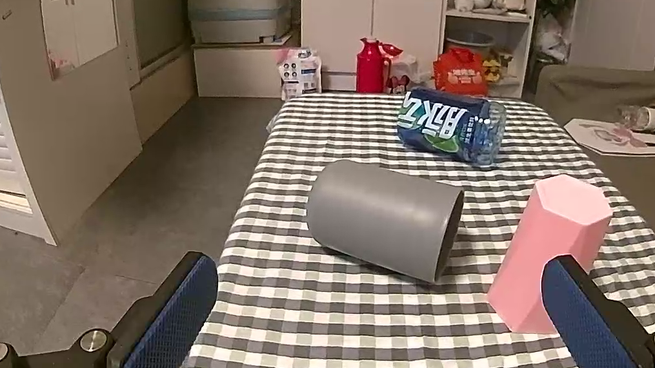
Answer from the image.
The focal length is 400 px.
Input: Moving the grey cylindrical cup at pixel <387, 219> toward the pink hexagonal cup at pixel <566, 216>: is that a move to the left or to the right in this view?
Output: Right.
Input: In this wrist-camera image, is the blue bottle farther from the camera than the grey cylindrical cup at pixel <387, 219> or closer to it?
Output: Farther.
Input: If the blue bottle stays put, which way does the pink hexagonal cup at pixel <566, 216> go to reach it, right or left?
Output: Left.
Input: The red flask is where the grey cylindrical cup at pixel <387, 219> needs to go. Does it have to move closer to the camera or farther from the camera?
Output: Farther.
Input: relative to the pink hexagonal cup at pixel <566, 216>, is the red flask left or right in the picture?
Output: Left.
